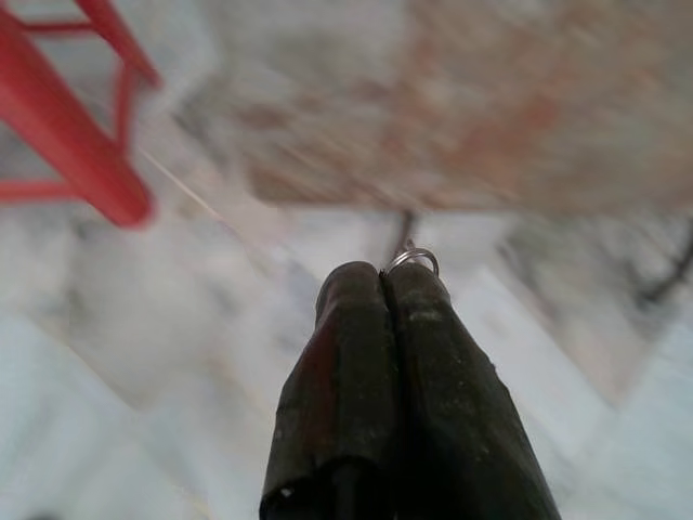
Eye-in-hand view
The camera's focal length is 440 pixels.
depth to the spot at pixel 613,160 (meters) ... 0.419
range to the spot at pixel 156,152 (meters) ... 0.803
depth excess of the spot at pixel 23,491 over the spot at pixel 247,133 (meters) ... 0.226
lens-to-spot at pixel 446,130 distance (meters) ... 0.376
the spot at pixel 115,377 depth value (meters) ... 0.665
